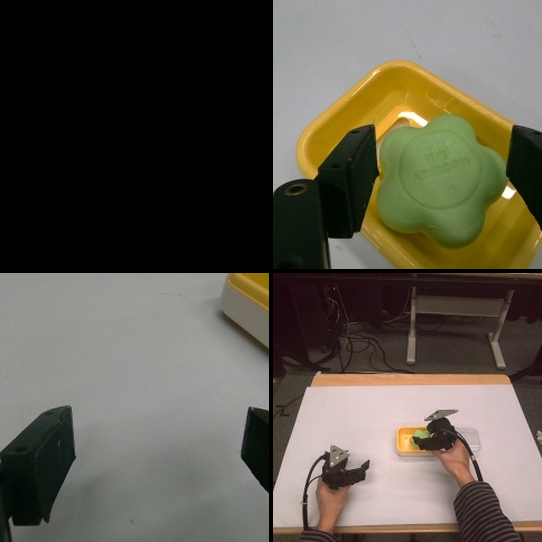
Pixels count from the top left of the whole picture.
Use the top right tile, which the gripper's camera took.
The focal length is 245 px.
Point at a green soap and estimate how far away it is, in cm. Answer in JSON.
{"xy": [439, 180], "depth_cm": 10.9}
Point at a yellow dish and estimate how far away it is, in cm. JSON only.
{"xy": [347, 112], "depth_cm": 14.8}
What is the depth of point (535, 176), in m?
0.081
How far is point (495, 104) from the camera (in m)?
0.179
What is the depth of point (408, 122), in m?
0.166
